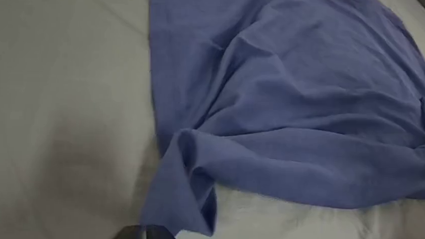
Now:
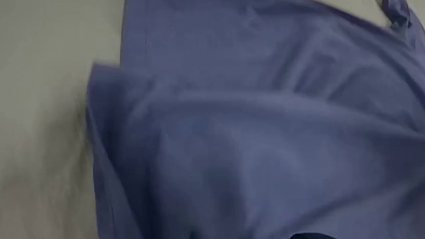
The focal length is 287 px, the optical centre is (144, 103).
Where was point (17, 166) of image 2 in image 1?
[51, 106]
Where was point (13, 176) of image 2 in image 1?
[47, 113]
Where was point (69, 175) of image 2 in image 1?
[97, 115]
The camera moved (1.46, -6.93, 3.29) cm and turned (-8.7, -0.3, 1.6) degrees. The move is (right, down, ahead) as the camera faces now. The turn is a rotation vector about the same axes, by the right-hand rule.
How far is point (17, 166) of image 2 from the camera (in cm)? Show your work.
In image 1: (51, 106)
Lens distortion: too large to triangulate
Depth by eye ≈ 17.5 cm
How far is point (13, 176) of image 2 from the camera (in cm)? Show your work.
In image 1: (47, 113)
Lens distortion: too large to triangulate
Depth by eye ≈ 17.2 cm
